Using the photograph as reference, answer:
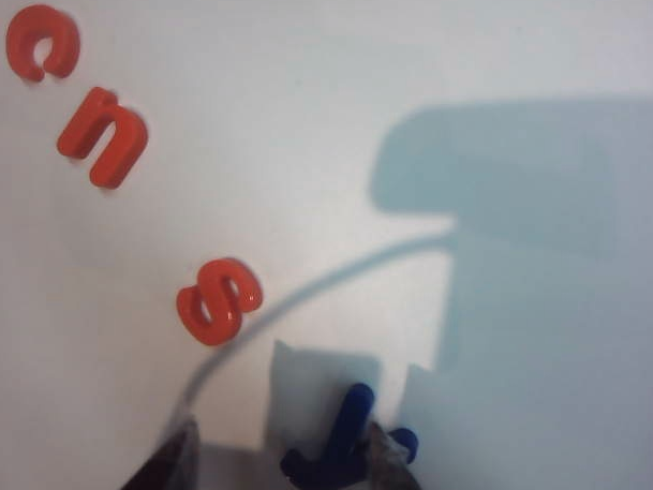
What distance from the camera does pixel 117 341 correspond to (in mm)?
149

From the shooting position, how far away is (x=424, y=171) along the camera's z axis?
124mm

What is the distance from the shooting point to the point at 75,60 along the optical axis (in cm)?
14.9

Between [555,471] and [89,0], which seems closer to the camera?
[555,471]

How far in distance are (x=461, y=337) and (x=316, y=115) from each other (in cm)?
6.9

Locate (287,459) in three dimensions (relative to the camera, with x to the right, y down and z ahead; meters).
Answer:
(-0.011, 0.059, 0.134)

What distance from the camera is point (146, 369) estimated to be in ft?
0.483

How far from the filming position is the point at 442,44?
0.122 m

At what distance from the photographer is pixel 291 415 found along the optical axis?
0.135 m

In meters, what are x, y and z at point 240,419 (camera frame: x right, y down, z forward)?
(-0.024, 0.050, 0.139)

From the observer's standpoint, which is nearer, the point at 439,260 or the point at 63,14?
the point at 439,260

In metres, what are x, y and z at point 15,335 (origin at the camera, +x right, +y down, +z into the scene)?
(-0.101, 0.029, 0.160)

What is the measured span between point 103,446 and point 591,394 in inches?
5.46

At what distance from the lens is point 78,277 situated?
15.2cm

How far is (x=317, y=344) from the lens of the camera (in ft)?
0.435

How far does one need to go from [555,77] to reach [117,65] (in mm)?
122

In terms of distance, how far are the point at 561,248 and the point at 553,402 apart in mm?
37

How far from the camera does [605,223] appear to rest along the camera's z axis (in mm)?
113

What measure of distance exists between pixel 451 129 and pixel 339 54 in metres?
0.036

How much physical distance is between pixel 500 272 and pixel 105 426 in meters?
0.125

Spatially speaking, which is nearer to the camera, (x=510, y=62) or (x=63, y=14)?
(x=510, y=62)
